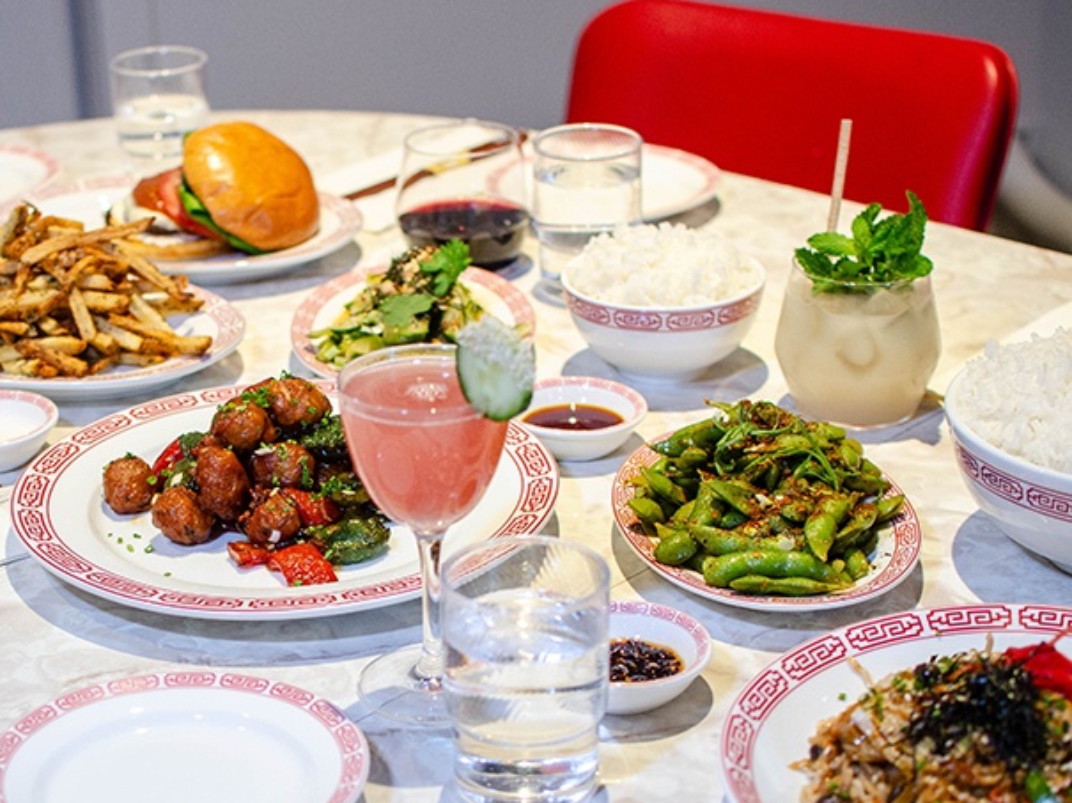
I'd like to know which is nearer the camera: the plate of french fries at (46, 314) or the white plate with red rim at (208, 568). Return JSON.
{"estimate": "white plate with red rim"}
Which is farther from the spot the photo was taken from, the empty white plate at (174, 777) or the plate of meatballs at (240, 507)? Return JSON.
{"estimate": "plate of meatballs"}
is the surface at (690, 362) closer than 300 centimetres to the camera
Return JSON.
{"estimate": true}
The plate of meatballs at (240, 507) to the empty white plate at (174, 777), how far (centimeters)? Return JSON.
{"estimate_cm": 22}
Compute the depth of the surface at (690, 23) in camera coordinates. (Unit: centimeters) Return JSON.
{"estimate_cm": 189}
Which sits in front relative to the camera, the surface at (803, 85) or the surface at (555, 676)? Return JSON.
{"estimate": "surface at (555, 676)"}
